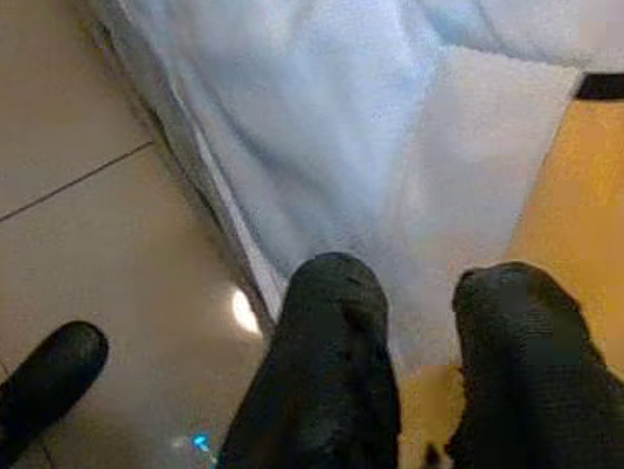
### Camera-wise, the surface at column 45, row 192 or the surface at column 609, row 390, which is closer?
It's the surface at column 609, row 390.

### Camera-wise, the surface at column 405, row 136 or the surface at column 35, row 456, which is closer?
It's the surface at column 405, row 136.

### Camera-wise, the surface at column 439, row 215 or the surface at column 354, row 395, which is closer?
It's the surface at column 354, row 395.

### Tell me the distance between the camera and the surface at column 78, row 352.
Depth: 70.8 cm.

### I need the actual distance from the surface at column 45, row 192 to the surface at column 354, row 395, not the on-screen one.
Roughly 75.7 cm.

